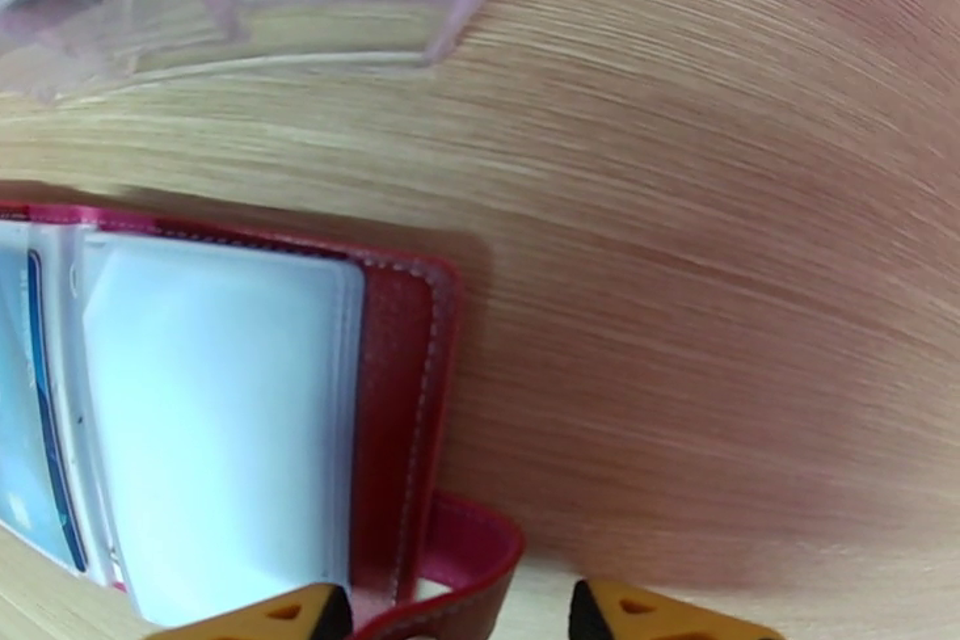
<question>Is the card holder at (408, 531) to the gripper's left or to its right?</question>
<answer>left</answer>
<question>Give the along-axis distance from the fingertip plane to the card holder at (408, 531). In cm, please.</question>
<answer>0.9 centimetres</answer>
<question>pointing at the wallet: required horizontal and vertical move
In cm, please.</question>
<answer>4.8 centimetres left, then 3.1 centimetres up</answer>
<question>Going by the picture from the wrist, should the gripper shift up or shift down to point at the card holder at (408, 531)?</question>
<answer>up</answer>
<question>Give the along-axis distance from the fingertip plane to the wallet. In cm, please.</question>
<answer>1.8 centimetres</answer>
